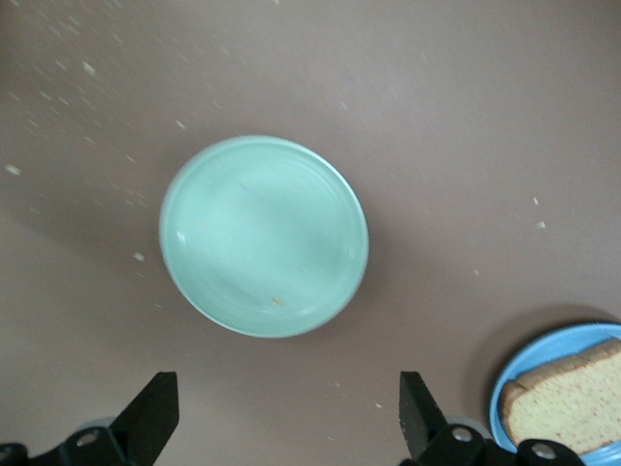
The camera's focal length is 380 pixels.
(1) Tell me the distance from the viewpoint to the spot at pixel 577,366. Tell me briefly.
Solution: It's 14.9 in away.
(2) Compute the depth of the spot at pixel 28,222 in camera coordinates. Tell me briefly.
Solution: Maybe 15.7 in.
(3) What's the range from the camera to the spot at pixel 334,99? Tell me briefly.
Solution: Depth: 13.6 in.
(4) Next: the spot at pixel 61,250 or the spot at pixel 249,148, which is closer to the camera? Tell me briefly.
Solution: The spot at pixel 249,148, it seems.
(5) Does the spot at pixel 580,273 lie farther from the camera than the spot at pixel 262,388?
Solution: No.
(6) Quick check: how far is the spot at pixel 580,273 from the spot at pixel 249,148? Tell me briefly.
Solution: ~13.7 in
